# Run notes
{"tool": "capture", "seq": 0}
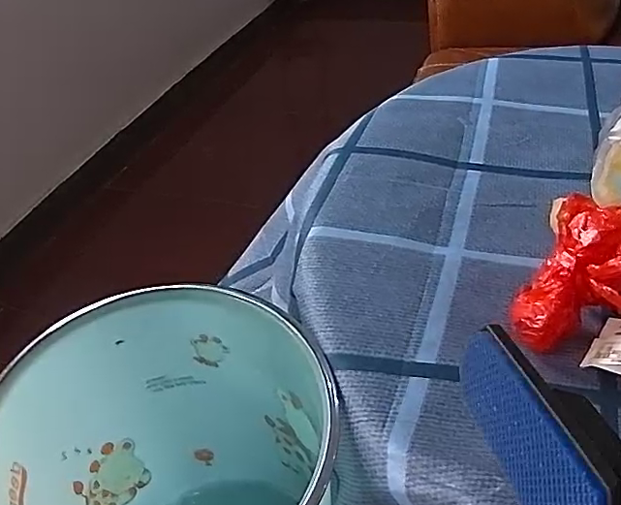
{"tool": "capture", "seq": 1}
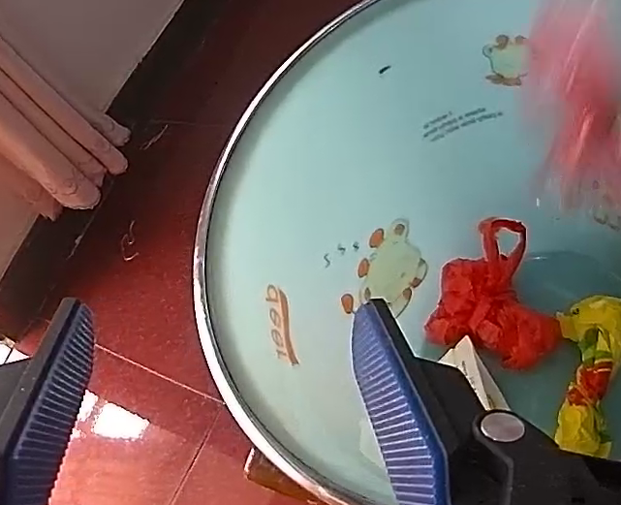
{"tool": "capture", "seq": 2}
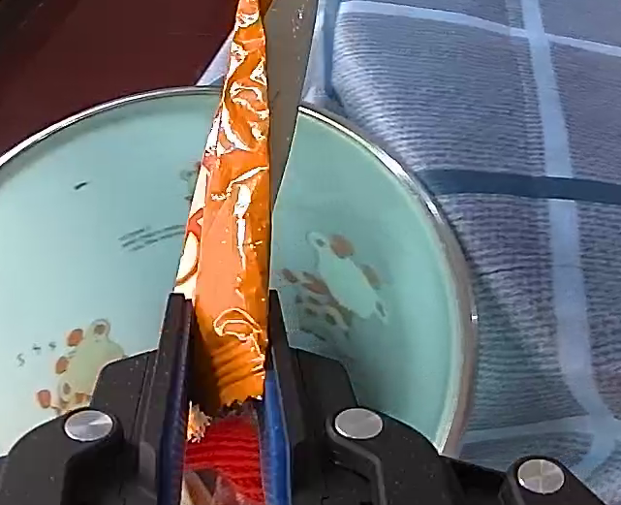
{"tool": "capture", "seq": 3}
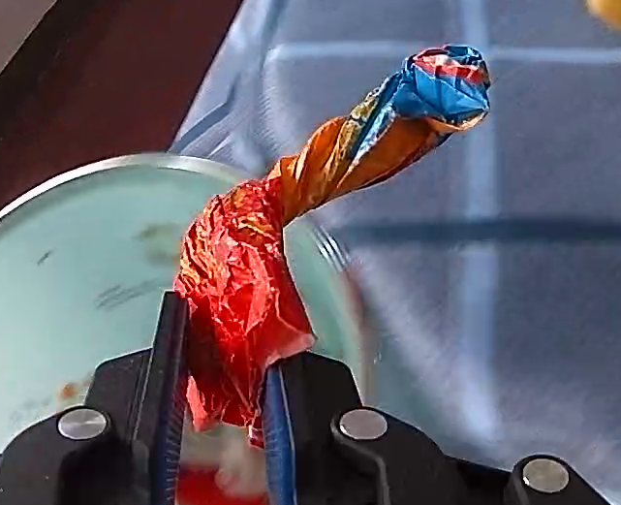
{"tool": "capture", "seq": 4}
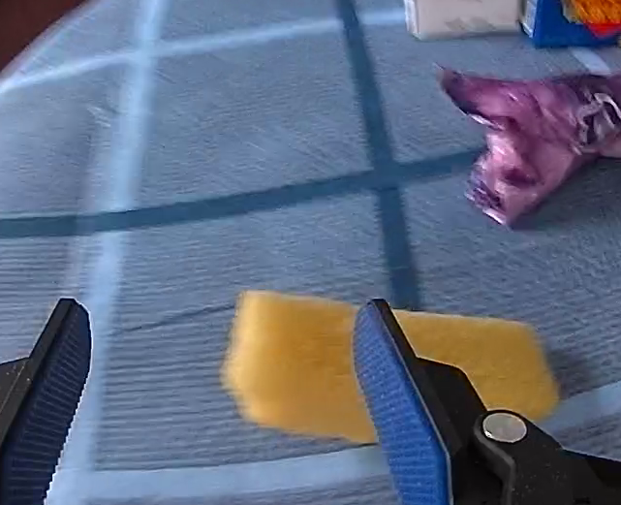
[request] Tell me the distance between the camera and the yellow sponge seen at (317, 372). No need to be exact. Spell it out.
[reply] fourteen centimetres
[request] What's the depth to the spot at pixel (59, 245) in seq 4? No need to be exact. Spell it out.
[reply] twenty-two centimetres
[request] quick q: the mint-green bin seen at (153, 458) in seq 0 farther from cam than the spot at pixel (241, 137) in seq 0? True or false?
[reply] false
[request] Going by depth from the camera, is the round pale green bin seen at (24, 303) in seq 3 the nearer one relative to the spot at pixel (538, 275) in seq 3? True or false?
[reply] false
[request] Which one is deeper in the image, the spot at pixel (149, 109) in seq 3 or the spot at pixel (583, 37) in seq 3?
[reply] the spot at pixel (149, 109) in seq 3
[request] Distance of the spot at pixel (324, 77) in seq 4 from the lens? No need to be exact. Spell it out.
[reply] twenty-six centimetres
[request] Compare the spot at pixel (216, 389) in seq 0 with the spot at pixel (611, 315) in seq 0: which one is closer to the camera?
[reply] the spot at pixel (611, 315) in seq 0
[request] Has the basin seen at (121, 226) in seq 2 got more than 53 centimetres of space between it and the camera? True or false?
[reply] false
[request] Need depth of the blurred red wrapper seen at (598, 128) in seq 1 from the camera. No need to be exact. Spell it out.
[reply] twenty-eight centimetres
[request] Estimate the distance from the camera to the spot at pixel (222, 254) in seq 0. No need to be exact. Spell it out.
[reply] one hundred forty centimetres
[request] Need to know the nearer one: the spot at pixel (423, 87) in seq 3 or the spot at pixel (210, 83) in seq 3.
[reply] the spot at pixel (423, 87) in seq 3
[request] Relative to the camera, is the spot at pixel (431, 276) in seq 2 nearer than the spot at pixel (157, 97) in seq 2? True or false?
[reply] true
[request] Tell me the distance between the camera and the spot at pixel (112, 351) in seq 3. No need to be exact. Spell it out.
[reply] thirty-five centimetres
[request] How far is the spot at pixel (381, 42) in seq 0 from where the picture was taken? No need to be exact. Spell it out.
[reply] two hundred thirty-three centimetres
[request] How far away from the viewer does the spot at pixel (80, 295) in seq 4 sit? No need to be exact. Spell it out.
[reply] twenty centimetres
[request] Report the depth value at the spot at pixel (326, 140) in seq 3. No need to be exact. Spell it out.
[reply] sixteen centimetres
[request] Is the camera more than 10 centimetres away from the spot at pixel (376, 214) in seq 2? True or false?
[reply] true
